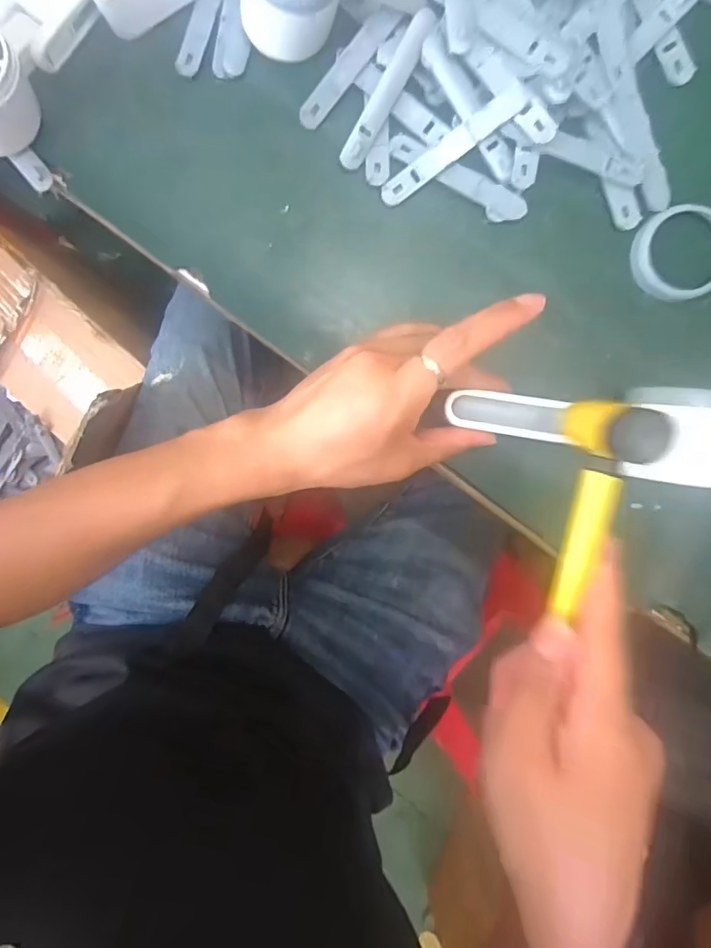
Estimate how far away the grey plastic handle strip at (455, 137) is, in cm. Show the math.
Endpoints: (383, 200), (526, 91)
Real span ≈ 11.2 cm
Span in pixels = √((526 - 383)² + (200 - 91)²) = 180 px
Focal length ≈ 510 px
Depth = focal length × real span / span in pixels = 510 × 11.2 / 180 = 31.7 cm
